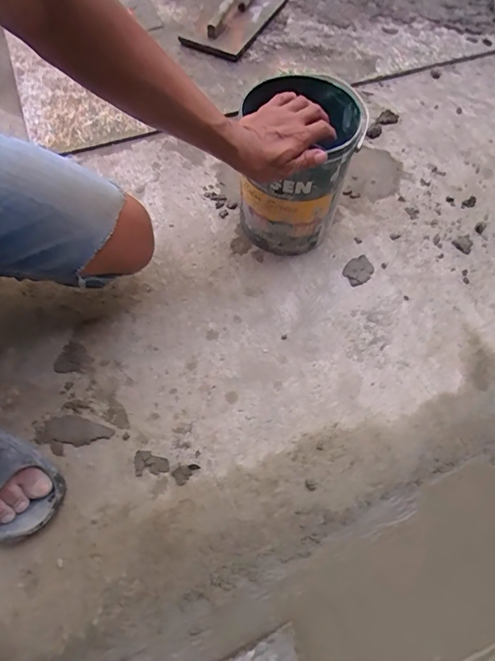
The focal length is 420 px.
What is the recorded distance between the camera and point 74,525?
0.528 metres

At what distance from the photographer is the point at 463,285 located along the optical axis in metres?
0.702

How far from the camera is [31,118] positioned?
84.1cm

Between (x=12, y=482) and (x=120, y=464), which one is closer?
(x=12, y=482)

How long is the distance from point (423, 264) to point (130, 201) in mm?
496

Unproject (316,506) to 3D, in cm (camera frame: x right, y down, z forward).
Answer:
(8.9, 22.9, 54.6)

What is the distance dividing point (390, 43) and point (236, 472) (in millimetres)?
1019

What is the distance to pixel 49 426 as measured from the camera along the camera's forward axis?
58.0 centimetres

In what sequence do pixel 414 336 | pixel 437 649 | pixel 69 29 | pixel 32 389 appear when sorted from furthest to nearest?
pixel 414 336 → pixel 32 389 → pixel 437 649 → pixel 69 29

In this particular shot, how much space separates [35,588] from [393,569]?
1.419 ft

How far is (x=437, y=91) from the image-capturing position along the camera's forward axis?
0.931m

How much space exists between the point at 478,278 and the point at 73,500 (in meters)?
0.706

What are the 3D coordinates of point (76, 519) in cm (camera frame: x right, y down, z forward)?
(-21.8, 24.0, 53.1)

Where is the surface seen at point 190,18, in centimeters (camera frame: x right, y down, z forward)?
(-13.3, -72.8, 97.7)

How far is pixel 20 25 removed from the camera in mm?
349

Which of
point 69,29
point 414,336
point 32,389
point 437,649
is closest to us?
point 69,29

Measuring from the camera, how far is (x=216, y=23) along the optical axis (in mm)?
934

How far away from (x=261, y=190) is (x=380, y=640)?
0.601 metres

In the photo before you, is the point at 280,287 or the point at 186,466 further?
the point at 280,287

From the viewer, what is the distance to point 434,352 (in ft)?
2.124

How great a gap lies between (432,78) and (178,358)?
0.875m

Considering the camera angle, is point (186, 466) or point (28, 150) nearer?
point (28, 150)

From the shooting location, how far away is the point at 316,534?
1.743ft
